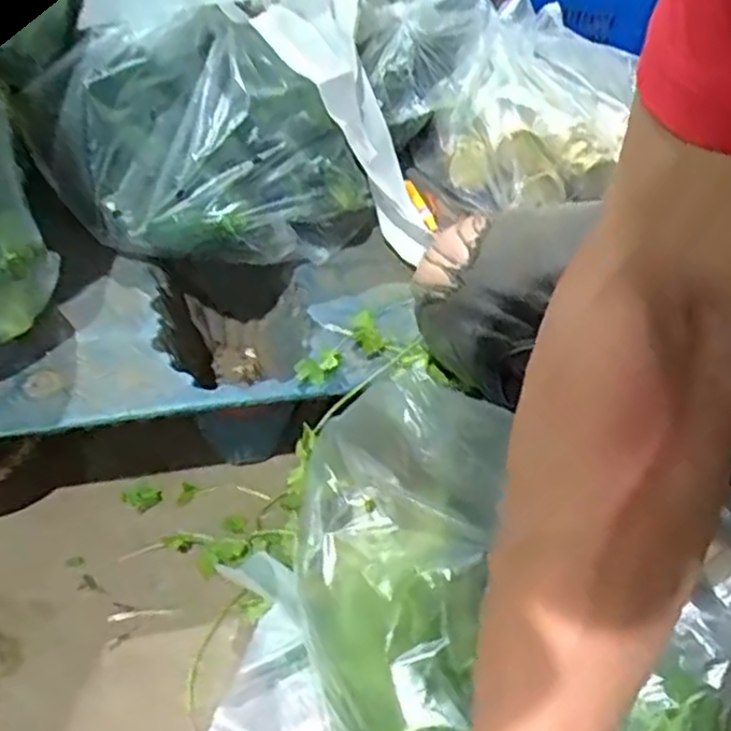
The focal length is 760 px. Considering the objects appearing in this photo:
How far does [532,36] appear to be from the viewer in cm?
95.2

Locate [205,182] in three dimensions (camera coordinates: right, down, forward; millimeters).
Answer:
(-137, -157, 651)

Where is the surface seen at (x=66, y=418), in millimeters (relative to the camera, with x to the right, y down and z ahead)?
(-221, 39, 561)

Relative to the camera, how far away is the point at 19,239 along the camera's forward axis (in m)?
0.562

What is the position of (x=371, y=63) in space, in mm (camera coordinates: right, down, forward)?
(6, -322, 809)

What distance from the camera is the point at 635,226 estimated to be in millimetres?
295

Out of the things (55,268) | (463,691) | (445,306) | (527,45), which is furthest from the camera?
(527,45)

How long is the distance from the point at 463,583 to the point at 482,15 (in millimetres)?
717

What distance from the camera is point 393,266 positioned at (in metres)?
0.740

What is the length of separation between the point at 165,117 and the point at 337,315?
0.249m

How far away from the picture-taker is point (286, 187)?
26.32 inches

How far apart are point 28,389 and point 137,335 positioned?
9.5cm

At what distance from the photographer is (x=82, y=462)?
0.648 m

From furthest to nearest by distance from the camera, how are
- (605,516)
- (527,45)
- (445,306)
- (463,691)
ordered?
(527,45)
(445,306)
(463,691)
(605,516)

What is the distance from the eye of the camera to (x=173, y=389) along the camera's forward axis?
0.592 meters

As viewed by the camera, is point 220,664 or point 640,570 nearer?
point 640,570

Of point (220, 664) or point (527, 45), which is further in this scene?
point (527, 45)

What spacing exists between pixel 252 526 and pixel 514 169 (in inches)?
16.80

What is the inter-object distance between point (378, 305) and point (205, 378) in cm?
22.7

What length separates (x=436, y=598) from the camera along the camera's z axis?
46.5 cm

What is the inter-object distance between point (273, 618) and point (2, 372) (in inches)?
11.08

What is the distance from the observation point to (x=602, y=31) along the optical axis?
1.237 metres

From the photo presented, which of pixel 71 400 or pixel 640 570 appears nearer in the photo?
pixel 640 570
